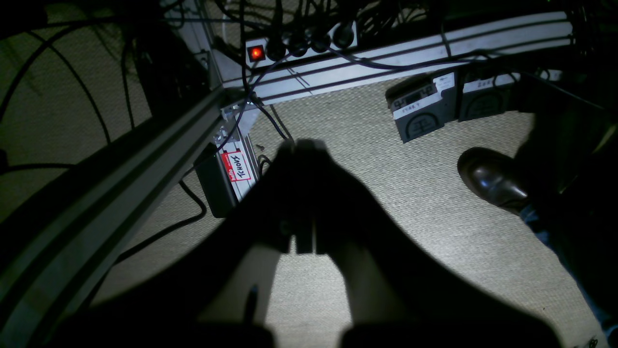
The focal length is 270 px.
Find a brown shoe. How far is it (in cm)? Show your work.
Pixel: (492, 179)
Edge pixels: (484, 199), (506, 156)
Apparent size = sqrt((506 - 484)^2 + (199 - 156)^2) = 48 px
Physical size ≈ 10.8 cm
Depth = focal length * physical size / apparent size = 270 * 10.8 / 48 = 60.8 cm
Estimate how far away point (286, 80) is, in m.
0.50
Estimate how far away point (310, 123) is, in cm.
59.8
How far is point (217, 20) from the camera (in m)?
0.45
